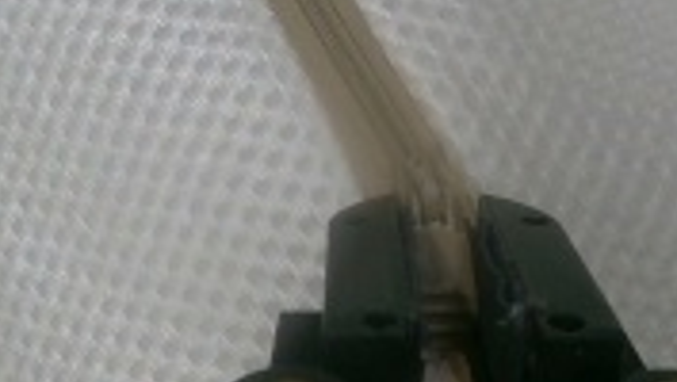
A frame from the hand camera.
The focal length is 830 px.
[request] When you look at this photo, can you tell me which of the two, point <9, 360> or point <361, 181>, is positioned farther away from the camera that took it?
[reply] point <9, 360>
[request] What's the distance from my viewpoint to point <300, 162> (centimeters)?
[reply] roughly 11.4 centimeters
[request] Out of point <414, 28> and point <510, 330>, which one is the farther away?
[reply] point <414, 28>
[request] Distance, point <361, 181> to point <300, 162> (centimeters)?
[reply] roughly 0.9 centimeters
